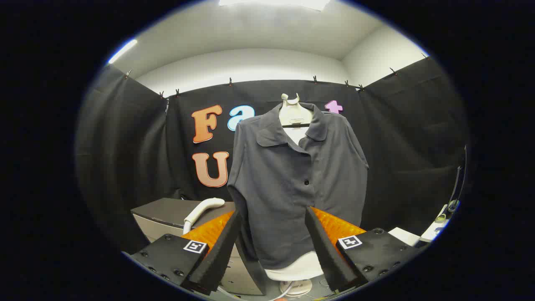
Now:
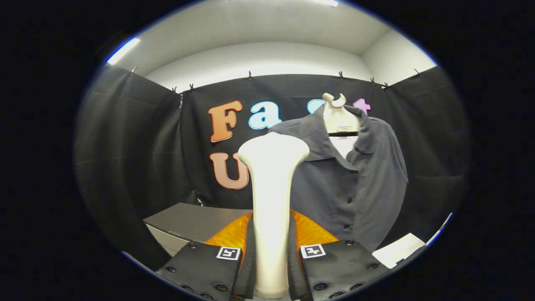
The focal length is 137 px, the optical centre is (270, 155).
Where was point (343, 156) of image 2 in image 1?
[295, 142]
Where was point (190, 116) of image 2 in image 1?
[175, 119]
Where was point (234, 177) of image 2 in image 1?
[214, 176]
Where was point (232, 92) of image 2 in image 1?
[213, 97]
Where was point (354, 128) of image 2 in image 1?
[307, 120]
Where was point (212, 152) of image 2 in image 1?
[194, 153]
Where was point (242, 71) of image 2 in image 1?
[224, 77]
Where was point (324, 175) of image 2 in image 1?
[280, 159]
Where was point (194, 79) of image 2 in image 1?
[180, 84]
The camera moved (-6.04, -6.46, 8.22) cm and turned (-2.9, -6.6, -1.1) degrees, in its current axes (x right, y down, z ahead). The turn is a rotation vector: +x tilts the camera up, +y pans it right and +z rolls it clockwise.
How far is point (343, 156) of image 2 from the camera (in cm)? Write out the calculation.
Match in image 1: (295, 142)
Lens distortion: too large to triangulate
Estimated depth ≈ 31.6 cm
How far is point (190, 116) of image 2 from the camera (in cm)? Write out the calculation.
Match in image 1: (175, 119)
Lens distortion: too large to triangulate
Estimated depth ≈ 101.6 cm
